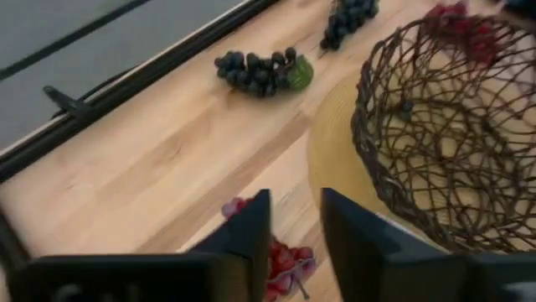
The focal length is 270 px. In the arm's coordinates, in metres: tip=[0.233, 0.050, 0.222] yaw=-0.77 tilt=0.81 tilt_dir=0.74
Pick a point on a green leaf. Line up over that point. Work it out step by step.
Green leaf: pixel (302, 72)
Where the gripper would land: (267, 257)
Gap right in the image ≈ 0.046 m
Gap up in the image ≈ 0.248 m
Image right, in the arm's axes = (cos(yaw), sin(yaw)) = (cos(-0.77), sin(-0.77)) = (0.718, -0.696)
Image up, in the arm's axes = (-sin(yaw), cos(yaw)) = (0.696, 0.718)
Move = gap right × image right + gap up × image up = 0.046 × (0.718, -0.696) + 0.248 × (0.696, 0.718) = (0.206, 0.146) m
New position = tip + move = (0.233, 0.050) + (0.206, 0.146) = (0.439, 0.196) m
Length of the move = √(0.206² + 0.146²) = 0.252 m
Lined up before the move (within 0.02 m)? 0.252 ≥ 0.02, so no
